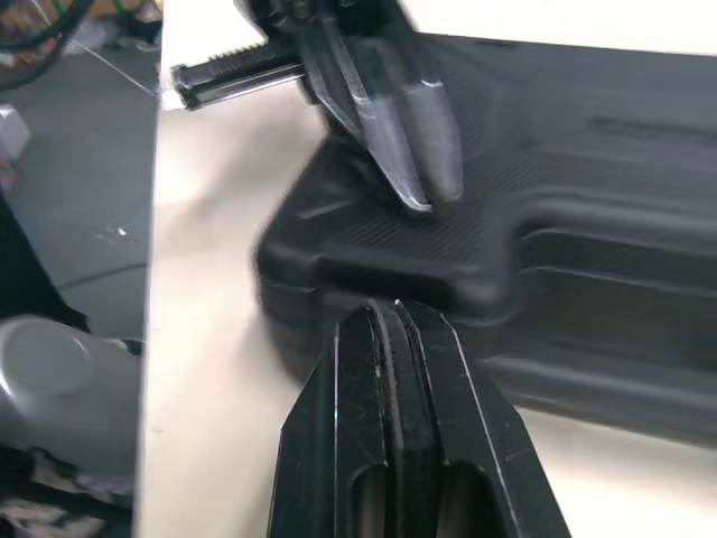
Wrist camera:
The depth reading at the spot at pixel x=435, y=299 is 11 centimeters.
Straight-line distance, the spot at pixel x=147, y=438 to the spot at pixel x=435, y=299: 10 centimeters.
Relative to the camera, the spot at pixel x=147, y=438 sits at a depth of 14 centimeters.
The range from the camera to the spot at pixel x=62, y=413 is 29 centimeters.
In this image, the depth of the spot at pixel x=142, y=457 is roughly 14 centimeters.
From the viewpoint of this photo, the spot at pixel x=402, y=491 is 6 centimeters away.
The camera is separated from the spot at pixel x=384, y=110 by 12 centimeters.
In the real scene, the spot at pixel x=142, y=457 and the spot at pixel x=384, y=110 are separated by 13 centimeters, point to point.
